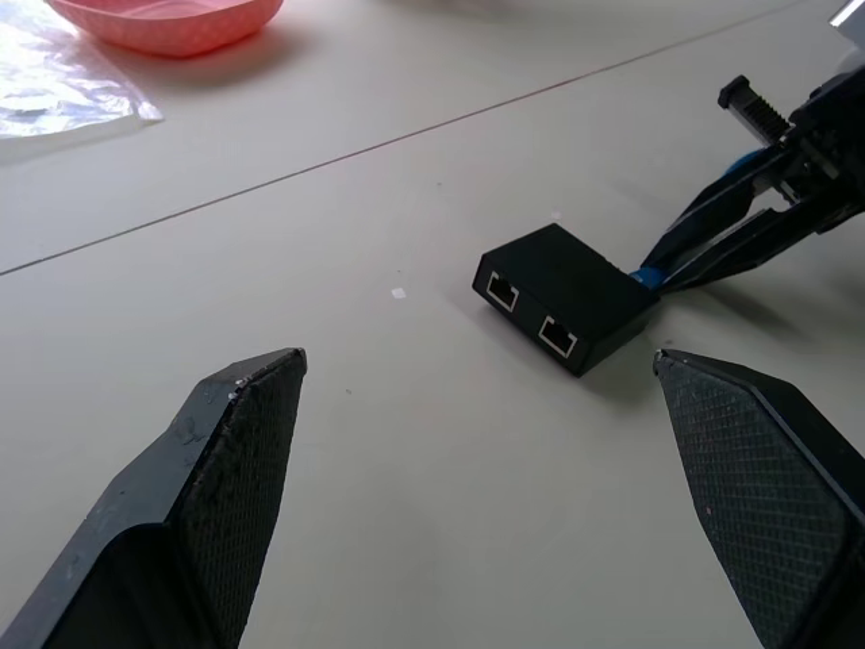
- Not the length, the width: how wide is the small black box located at x=545, y=280?
- approximately 59 millimeters
